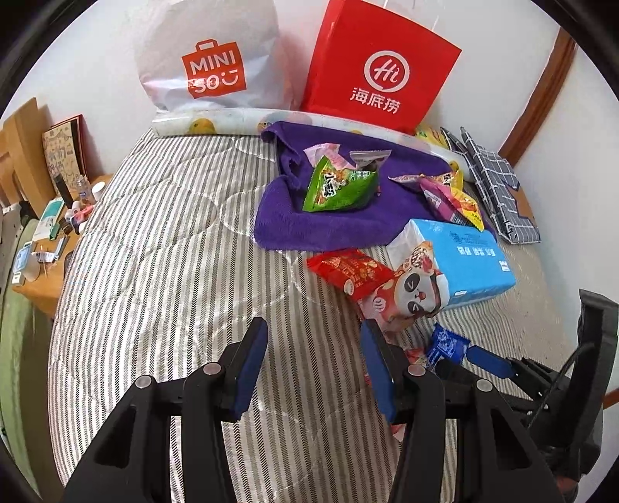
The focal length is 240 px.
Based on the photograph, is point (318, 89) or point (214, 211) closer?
point (214, 211)

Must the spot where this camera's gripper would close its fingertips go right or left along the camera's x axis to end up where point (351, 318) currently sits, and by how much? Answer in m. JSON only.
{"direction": "right", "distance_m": 0.034}

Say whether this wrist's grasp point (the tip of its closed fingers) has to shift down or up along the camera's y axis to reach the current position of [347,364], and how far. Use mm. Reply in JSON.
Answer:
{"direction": "down", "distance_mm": 47}

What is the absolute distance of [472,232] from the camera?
235 millimetres

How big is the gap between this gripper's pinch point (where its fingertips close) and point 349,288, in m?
0.066

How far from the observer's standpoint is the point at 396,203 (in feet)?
1.029

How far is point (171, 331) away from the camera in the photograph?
15.9cm

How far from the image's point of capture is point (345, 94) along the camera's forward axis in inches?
13.46

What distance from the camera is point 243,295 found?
0.193m

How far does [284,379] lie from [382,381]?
0.104m

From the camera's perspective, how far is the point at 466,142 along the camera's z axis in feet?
1.379

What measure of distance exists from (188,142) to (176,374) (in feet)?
1.059

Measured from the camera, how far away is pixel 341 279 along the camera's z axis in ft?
0.650

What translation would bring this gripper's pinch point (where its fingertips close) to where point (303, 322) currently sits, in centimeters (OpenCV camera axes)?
(-0.9, 1.5, 6.3)

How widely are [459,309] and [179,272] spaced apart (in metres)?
0.305

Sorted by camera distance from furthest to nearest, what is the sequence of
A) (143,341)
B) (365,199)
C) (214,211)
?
1. (365,199)
2. (214,211)
3. (143,341)

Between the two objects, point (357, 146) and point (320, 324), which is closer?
point (320, 324)

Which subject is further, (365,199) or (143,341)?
(365,199)

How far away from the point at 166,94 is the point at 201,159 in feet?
0.482

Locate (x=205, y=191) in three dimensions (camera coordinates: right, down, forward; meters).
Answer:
(-0.127, -0.084, 0.249)

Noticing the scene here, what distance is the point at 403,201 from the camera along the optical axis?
323 mm

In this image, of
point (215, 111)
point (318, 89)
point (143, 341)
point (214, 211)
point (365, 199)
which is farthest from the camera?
point (318, 89)

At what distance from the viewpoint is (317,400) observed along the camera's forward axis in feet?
0.517

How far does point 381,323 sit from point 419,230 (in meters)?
0.100

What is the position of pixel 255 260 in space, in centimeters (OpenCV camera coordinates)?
(-5.5, -0.2, 21.5)

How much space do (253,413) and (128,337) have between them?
116 millimetres

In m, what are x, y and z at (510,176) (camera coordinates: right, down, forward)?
(0.565, -0.250, 0.478)
